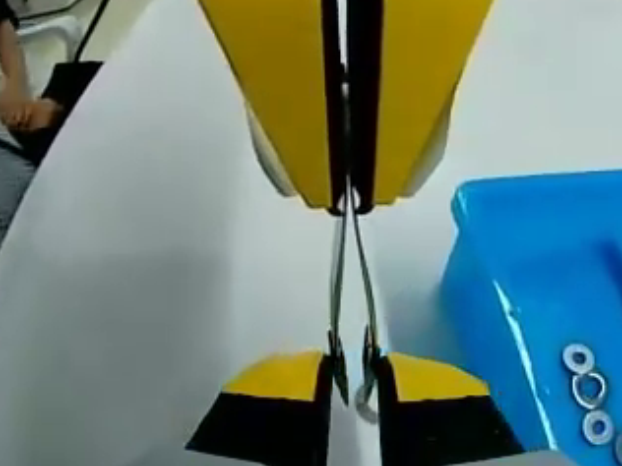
Is the spot at pixel (58, 203) in excess of 40 cm from the lens?
A) No
B) Yes
=> A)
Tell me how far into the scene the spot at pixel (311, 221) sits, measured from the camera.
A) 33 cm
B) 55 cm
C) 20 cm
=> C)
Depth comparison between the spot at pixel (160, 268) and the spot at pixel (97, 413): which is farther?
A) the spot at pixel (97, 413)
B) the spot at pixel (160, 268)
=> B)
please estimate depth for the spot at pixel (172, 136)
A) 12 cm
B) 3 cm
C) 25 cm
D) 6 cm
=> C)
From where this photo was taken, how far away is the spot at pixel (510, 366)?
A) 7 cm
B) 11 cm
=> B)
Checking: how far is the spot at pixel (349, 301) from my camera right now?
A) 33 cm
B) 18 cm
=> B)
